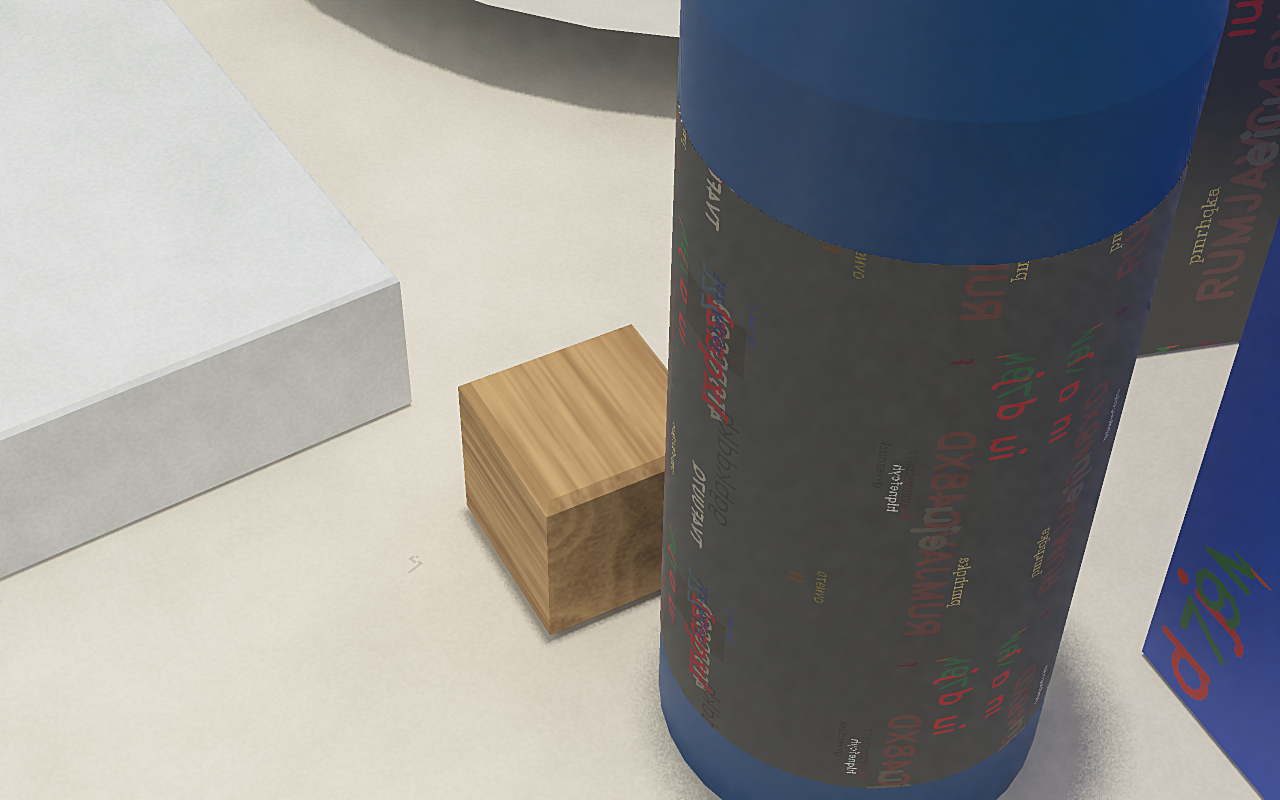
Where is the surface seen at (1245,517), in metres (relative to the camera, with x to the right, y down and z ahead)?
(0.081, 0.016, 0.261)

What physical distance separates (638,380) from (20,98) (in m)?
0.13

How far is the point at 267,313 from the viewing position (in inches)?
12.03

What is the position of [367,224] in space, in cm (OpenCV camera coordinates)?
(-5.1, -3.3, 36.6)

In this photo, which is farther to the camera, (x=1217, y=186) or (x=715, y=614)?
(x=1217, y=186)

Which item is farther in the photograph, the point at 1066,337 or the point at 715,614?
the point at 715,614

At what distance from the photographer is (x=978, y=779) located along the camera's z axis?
26.8 cm

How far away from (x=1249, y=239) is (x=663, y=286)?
0.10 meters

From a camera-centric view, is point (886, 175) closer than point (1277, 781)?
Yes

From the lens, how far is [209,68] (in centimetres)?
35.1

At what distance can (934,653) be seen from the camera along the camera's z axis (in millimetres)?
241

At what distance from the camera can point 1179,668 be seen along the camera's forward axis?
0.29 m

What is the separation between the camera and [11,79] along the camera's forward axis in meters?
0.35

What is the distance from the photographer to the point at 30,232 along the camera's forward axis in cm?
31.9

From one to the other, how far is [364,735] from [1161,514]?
133mm

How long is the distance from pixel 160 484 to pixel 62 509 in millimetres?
16

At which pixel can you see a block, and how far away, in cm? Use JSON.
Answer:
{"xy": [572, 473], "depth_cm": 28.1}

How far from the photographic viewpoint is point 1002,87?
0.18 metres
